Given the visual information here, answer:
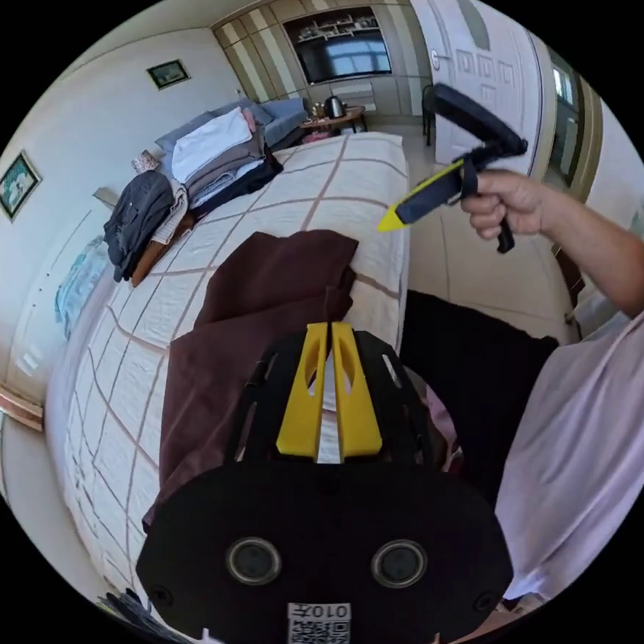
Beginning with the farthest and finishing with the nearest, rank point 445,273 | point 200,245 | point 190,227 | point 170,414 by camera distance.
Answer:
point 445,273
point 190,227
point 200,245
point 170,414

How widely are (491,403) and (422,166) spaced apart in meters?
1.965

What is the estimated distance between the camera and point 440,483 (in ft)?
0.138

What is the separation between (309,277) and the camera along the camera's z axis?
272 millimetres

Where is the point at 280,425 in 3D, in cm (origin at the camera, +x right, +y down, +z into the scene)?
(-1.5, 3.7, 6.6)

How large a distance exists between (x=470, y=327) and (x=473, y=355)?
5.4 cm

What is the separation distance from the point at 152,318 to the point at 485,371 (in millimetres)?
645

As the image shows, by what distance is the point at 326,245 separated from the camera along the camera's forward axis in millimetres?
294

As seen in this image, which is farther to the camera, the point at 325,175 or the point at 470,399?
the point at 325,175

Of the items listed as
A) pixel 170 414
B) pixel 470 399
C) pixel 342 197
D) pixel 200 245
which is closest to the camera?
pixel 170 414

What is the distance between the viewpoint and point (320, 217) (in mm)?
341

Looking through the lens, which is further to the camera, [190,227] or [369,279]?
[190,227]

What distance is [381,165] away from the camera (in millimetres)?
393

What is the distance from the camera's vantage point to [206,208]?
50.5 cm

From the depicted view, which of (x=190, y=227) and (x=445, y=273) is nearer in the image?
(x=190, y=227)

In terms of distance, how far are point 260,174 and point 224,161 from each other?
0.359 ft

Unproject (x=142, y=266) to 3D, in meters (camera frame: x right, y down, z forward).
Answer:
(-0.536, -0.169, 0.455)

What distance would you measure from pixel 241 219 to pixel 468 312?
52.3 centimetres

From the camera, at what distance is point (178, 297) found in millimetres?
360

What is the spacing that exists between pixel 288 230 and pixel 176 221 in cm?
38.7

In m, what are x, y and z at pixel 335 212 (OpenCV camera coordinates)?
(0.025, -0.198, 0.339)

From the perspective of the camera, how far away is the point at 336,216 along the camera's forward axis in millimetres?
334

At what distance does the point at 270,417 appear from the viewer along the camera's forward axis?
0.069 meters
